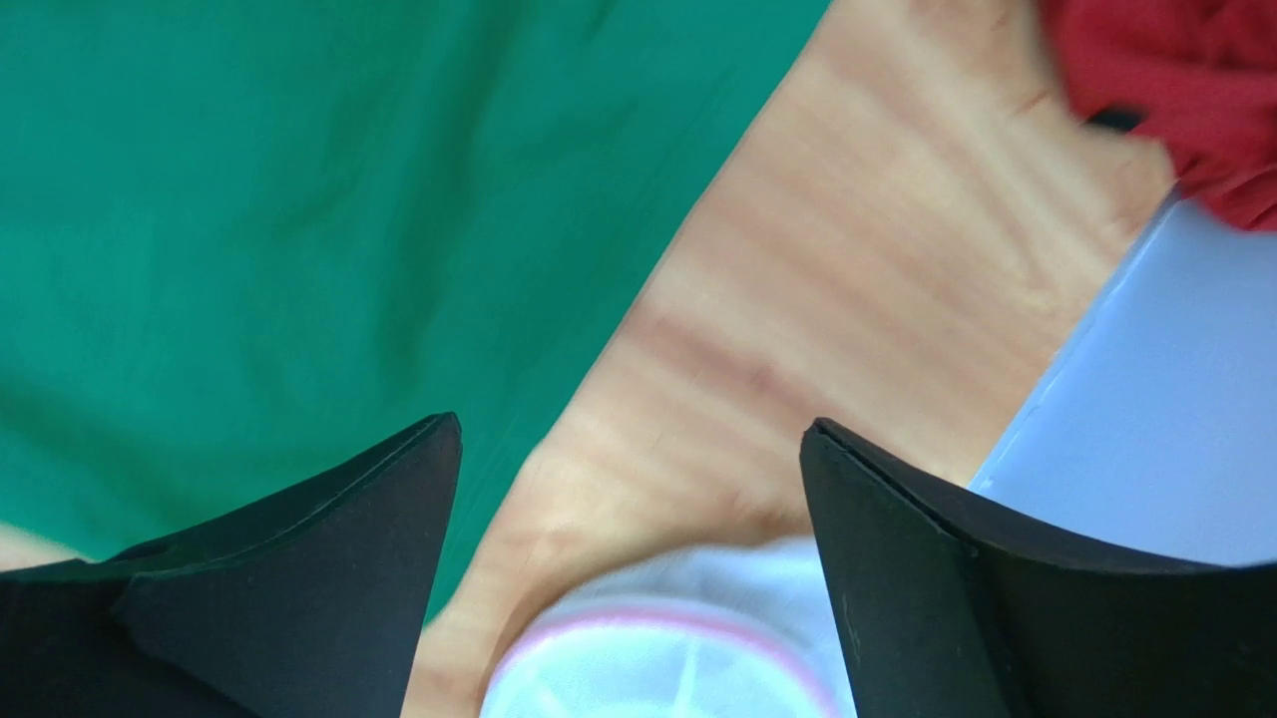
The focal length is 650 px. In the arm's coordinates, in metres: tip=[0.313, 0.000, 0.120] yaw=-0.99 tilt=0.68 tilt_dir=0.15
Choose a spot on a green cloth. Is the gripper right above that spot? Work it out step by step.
Green cloth: pixel (299, 223)
Spot straight below the gripper: (542, 331)
Error right in the picture ≈ -0.079 m
Error up in the picture ≈ 0.044 m
Picture right, in the arm's axes = (cos(yaw), sin(yaw)) = (cos(-0.99), sin(-0.99)) = (0.549, -0.836)
Picture up, in the arm's axes = (-sin(yaw), cos(yaw)) = (0.836, 0.549)
Move = error right × picture right + error up × picture up = -0.079 × (0.549, -0.836) + 0.044 × (0.836, 0.549) = (-0.007, 0.090) m
New position = tip + move = (0.313, 0.000) + (-0.007, 0.090) = (0.306, 0.090) m
Length of the move = √((-0.007)² + 0.090²) = 0.090 m
Lined up (within 0.02 m)? 0.090 ≥ 0.02, so no
